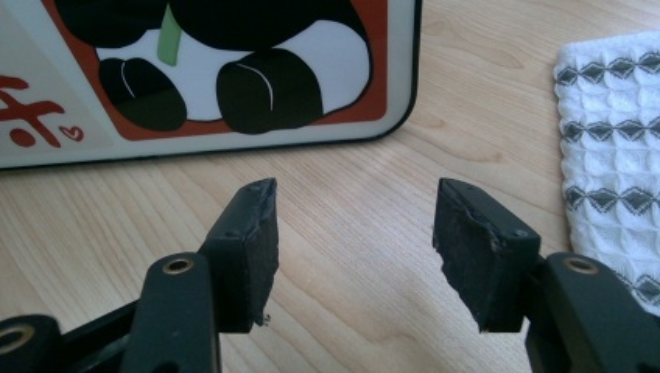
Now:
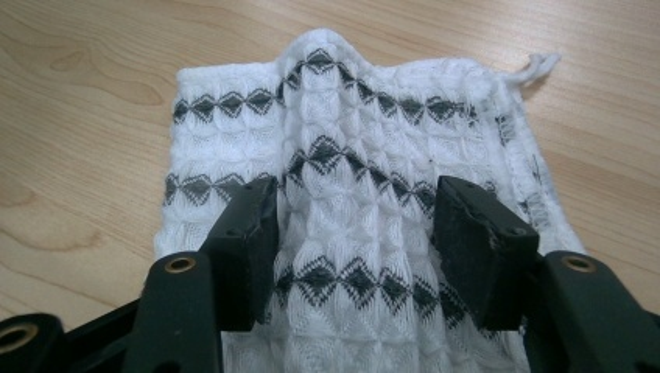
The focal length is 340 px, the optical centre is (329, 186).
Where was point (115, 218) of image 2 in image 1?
[510, 146]
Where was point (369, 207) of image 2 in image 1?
out of view
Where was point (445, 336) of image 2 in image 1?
out of view
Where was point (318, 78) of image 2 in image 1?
out of view
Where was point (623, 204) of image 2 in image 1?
out of view
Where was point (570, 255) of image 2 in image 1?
on the gripper
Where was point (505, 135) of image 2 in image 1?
out of view
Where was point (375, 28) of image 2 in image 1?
out of view
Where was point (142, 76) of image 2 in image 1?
[499, 45]
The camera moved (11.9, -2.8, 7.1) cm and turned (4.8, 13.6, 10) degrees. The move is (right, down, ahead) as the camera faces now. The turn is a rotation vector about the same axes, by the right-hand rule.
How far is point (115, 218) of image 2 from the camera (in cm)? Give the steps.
Same point in image 1: (510, 146)
Lens distortion: small
Corrected for the turn = (510, 146) rotated by (-4.8, -13.6, -10) degrees = (410, 156)
Disparity in x = 410 - 115 = 295 px
Pixels from centre = 410 - 329 = 81 px
Depth = (focal length × move right - pixels from centre × move ahead) / disparity = (340 × 11.9 - 81 × 7.1) / 295 = (4046 - 575.1) / 295 = 3470.9 / 295 = 11.8 cm
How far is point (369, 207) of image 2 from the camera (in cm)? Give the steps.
Same point in image 1: out of view, so can't triangulate
Estimated depth ≈ 8.3 cm
